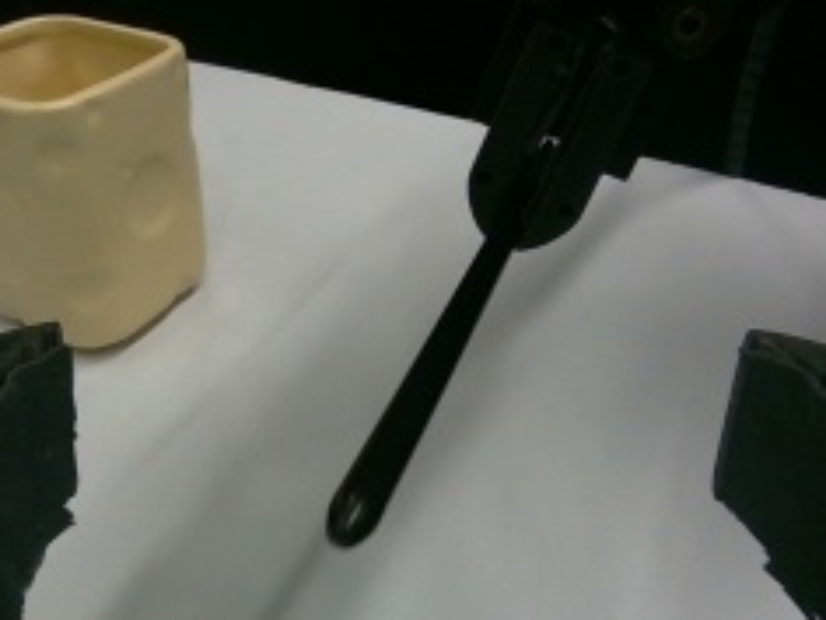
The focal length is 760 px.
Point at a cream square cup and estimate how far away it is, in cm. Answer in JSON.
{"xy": [96, 260], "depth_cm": 28.8}
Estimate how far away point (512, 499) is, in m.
0.265
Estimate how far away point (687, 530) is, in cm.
25.5
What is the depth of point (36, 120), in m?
0.250
